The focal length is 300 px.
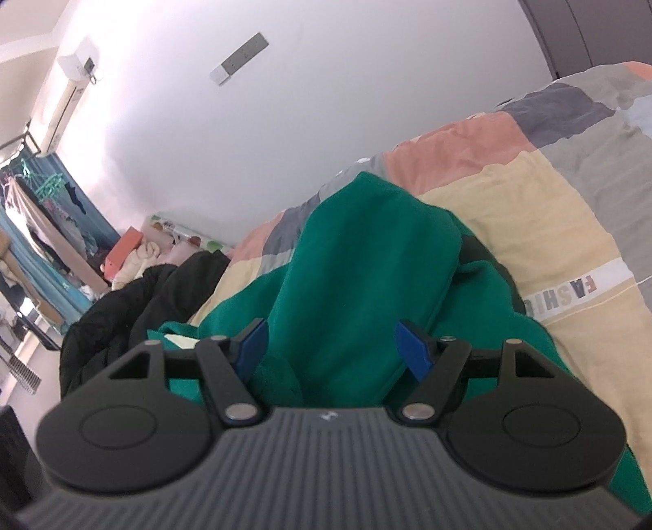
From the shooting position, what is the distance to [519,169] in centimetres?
30.8

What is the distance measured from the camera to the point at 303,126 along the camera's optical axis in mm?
1333

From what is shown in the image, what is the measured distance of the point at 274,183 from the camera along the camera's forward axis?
1.52 metres

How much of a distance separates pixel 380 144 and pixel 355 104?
224 millimetres

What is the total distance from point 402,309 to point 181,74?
159.2cm

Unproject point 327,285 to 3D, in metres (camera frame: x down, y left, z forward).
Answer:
(0.024, 0.005, 0.263)

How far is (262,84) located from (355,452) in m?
1.49

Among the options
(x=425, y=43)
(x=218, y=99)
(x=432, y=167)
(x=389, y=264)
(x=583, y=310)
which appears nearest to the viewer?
(x=583, y=310)

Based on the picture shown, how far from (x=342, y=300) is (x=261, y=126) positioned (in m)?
1.33

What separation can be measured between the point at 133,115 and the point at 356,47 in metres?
1.28

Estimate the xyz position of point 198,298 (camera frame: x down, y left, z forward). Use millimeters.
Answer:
(86, 292, 608)

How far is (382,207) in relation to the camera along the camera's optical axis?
0.28 m

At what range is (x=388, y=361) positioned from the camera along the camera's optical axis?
0.23 metres

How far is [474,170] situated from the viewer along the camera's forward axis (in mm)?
360

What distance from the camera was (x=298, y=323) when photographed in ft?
0.86

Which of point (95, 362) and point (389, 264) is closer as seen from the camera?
point (389, 264)

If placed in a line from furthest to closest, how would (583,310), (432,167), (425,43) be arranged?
(425,43)
(432,167)
(583,310)

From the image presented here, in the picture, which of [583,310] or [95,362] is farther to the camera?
[95,362]

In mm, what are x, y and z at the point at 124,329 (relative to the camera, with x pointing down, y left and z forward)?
(190, 556, 651)

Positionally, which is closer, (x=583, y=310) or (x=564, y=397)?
(x=564, y=397)

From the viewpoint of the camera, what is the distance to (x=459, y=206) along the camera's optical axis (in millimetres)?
336

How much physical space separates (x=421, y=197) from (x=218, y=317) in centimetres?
31.1

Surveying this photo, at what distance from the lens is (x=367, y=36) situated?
1049 millimetres
